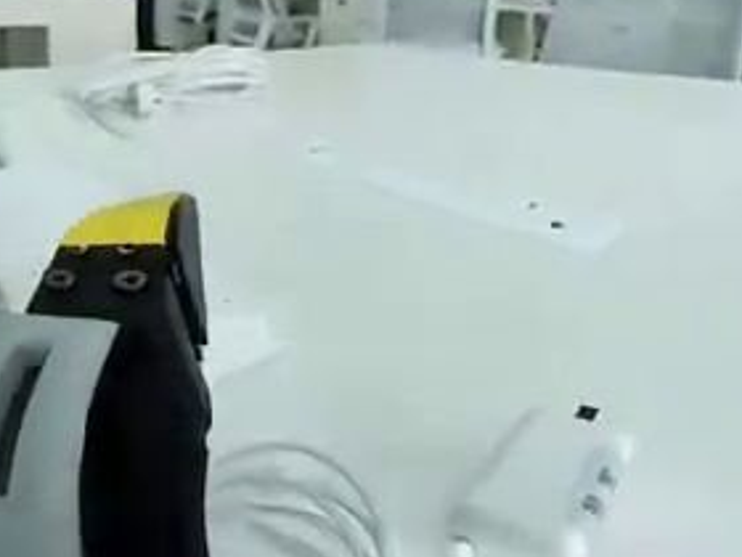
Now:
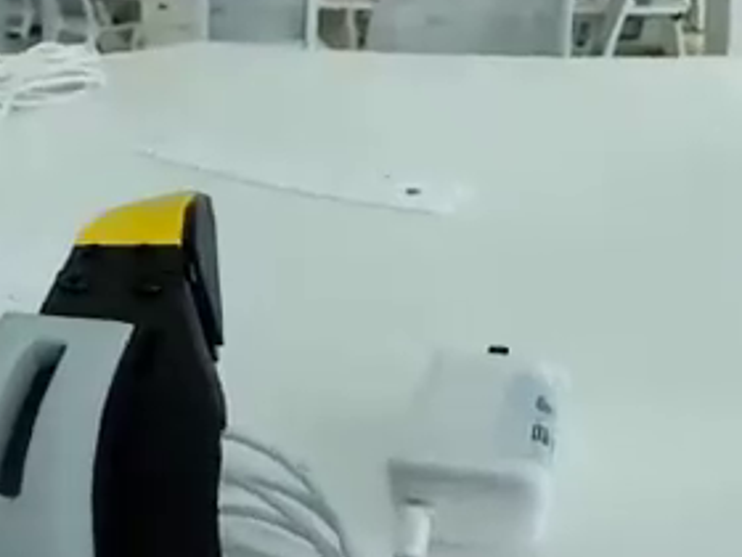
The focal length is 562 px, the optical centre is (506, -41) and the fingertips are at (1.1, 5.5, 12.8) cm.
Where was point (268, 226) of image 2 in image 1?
[403, 247]
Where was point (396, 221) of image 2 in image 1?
[528, 254]
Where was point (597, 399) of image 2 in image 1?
[667, 474]
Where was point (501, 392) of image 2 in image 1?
[572, 458]
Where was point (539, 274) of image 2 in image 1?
[657, 328]
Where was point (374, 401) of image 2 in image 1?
[466, 439]
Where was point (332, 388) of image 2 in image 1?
[429, 418]
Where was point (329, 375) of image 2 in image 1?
[430, 405]
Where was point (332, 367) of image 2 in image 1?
[435, 397]
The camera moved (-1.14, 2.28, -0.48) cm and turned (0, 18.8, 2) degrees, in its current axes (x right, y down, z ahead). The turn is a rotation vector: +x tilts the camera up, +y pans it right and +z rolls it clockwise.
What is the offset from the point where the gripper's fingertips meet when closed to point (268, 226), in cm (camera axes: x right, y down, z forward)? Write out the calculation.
In image 1: (403, 247)
Lens distortion: too large to triangulate
Depth ≈ 25.7 cm
Right of the camera ≈ -12.7 cm
Down from the camera ≈ 14.3 cm
Offset = (right, down, depth) - fingertips = (-12.7, 14.3, 25.7) - (1.1, 5.5, 12.8) = (-13.8, 8.8, 12.9) cm
Would the fingertips close on that exact spot? no
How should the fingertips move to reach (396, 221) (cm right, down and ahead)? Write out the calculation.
In image 1: (528, 254)
Lens distortion: too large to triangulate
Depth ≈ 28.0 cm
Right of the camera ≈ -6.0 cm
Down from the camera ≈ 14.3 cm
Offset = (right, down, depth) - fingertips = (-6.0, 14.3, 28.0) - (1.1, 5.5, 12.8) = (-7.1, 8.8, 15.2) cm
Would the fingertips close on that exact spot? no
